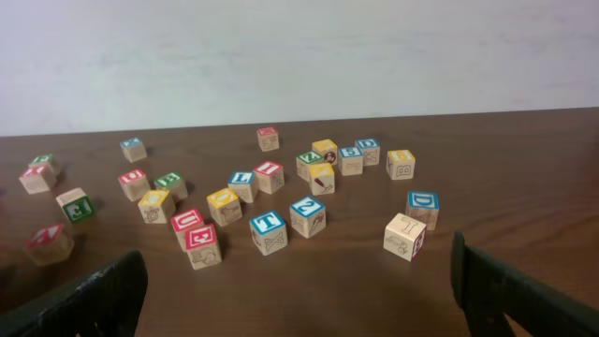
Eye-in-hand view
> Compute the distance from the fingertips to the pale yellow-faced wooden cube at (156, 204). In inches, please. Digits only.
13
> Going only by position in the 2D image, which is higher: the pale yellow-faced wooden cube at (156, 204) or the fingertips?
the pale yellow-faced wooden cube at (156, 204)
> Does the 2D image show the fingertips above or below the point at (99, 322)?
above
